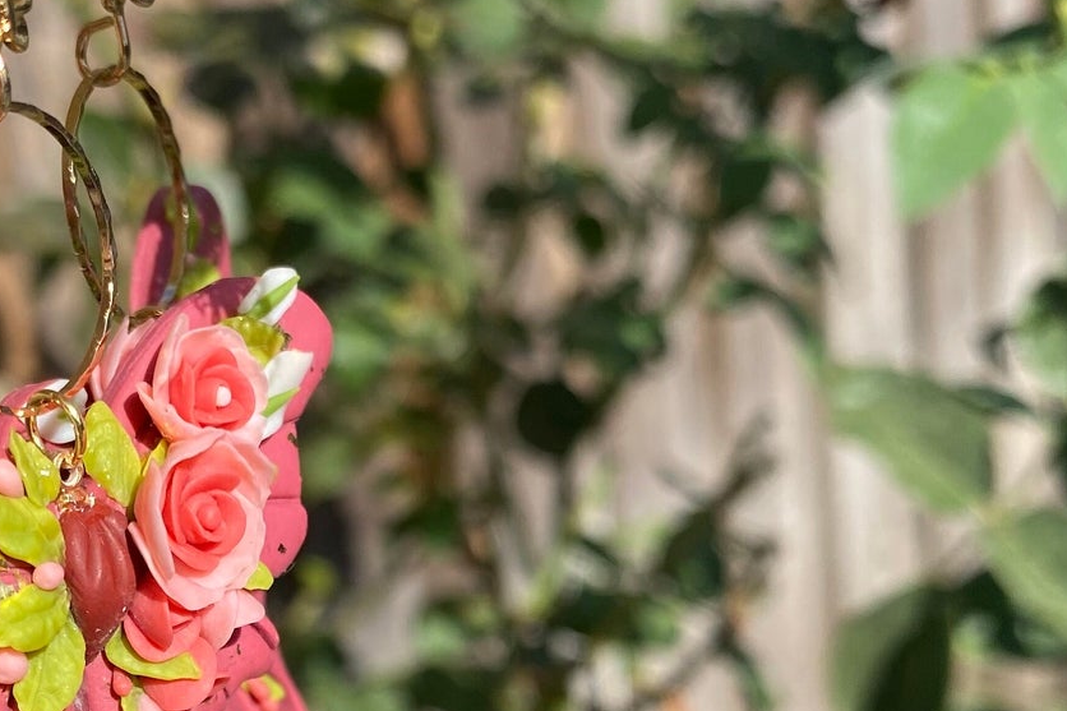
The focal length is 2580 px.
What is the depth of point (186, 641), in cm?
14.1
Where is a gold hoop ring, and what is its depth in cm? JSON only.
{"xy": [87, 259], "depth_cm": 14.4}
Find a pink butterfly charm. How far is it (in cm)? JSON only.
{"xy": [26, 582], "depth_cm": 13.4}
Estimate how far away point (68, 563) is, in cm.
13.6
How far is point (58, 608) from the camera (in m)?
0.14
